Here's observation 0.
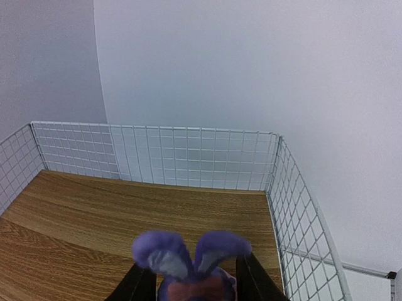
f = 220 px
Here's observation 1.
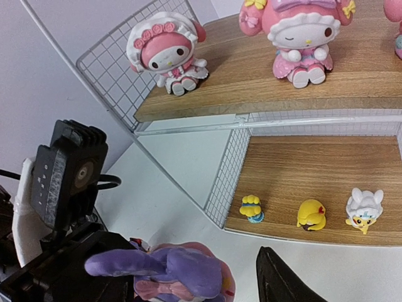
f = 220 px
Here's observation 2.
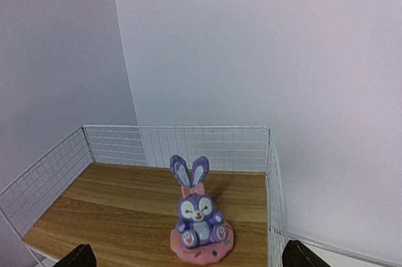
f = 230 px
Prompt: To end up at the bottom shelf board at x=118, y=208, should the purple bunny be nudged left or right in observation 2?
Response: left

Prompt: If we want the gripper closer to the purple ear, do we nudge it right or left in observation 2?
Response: right

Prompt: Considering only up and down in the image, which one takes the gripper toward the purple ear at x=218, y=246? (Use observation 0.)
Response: up

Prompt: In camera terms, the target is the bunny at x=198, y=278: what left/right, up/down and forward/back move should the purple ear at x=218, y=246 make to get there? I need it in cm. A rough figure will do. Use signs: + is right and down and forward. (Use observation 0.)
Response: (-1, 2, 1)

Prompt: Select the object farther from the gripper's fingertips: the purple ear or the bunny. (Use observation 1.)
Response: bunny

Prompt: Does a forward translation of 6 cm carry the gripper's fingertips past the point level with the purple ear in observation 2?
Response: no

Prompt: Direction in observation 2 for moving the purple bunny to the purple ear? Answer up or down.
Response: up

